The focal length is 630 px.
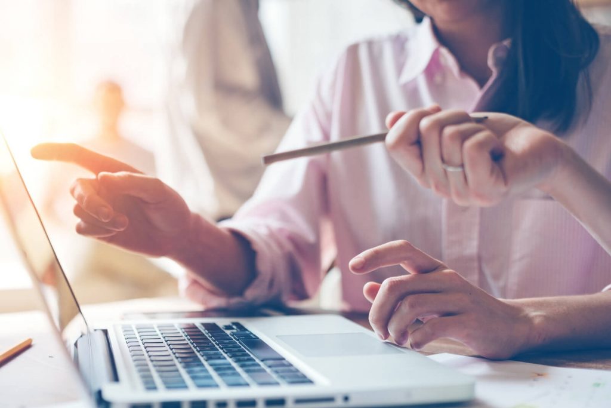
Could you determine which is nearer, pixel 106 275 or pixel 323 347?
pixel 323 347

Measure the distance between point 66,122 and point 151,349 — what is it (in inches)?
55.0

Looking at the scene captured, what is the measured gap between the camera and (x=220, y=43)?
1378 millimetres

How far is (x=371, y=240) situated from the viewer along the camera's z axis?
2.71 ft

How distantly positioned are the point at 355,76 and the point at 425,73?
0.10 meters

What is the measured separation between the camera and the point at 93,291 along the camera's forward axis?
1346 millimetres

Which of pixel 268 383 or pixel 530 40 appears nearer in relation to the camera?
pixel 268 383

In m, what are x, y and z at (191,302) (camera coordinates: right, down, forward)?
(-0.14, 0.12, 0.78)

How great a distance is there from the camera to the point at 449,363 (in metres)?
0.45

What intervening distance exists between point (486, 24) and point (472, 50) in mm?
36

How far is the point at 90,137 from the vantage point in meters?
1.56

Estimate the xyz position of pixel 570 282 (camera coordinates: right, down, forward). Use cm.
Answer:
(31, 9, 73)

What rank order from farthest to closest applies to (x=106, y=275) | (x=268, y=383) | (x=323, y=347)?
(x=106, y=275)
(x=323, y=347)
(x=268, y=383)

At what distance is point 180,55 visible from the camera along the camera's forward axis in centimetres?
137

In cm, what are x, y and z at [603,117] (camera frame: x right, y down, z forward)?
(35, -10, 74)

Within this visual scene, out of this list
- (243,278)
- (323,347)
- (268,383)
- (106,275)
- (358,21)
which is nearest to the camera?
(268,383)

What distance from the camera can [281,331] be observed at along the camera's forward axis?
50cm

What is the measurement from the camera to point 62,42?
1815 millimetres

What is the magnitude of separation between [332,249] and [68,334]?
0.51 meters

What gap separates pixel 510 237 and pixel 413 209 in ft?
0.41

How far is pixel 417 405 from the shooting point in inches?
13.4

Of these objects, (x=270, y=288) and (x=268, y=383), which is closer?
(x=268, y=383)

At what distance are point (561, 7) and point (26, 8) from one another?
157cm
